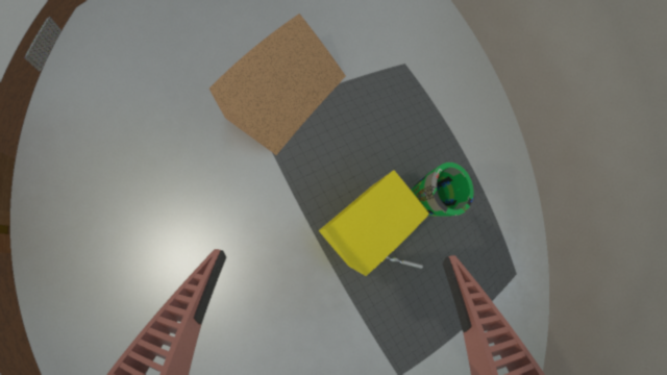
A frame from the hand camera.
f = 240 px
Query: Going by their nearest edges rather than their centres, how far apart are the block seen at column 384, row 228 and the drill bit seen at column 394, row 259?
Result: 0.6 centimetres
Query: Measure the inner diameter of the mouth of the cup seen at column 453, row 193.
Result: 3.7 centimetres
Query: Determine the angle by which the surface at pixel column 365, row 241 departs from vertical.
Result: 90°
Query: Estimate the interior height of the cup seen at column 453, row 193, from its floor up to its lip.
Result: 5.0 centimetres
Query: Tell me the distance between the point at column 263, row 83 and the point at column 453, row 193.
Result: 21.1 centimetres
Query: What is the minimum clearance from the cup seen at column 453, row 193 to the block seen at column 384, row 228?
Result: 1.2 centimetres
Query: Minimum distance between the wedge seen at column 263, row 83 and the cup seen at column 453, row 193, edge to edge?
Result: 13.0 centimetres
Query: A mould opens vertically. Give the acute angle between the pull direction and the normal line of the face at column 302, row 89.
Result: 38°
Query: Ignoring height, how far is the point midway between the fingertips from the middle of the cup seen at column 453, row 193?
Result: 12.4 centimetres
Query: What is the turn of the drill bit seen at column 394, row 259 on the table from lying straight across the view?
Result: 17°
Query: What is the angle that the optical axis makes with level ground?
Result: 76°
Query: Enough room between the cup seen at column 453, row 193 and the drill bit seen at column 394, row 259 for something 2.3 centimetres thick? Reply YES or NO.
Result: YES
